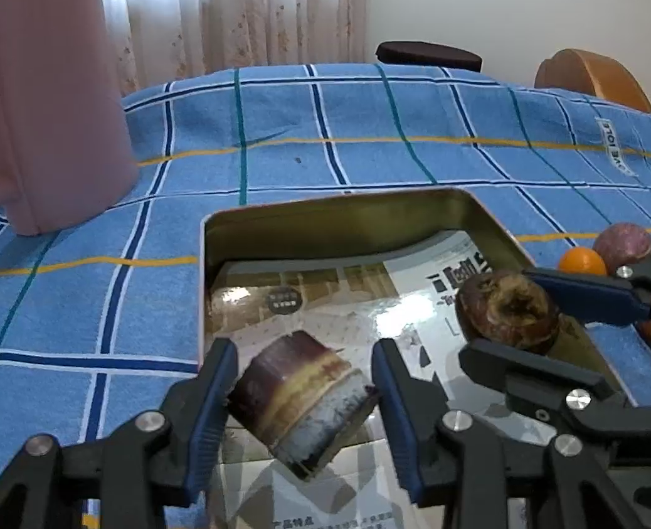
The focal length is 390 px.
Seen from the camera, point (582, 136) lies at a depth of 38cm.
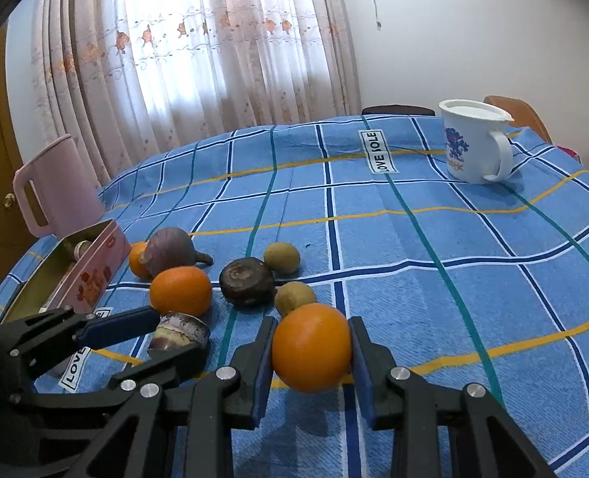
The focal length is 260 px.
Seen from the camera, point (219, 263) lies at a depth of 23cm.
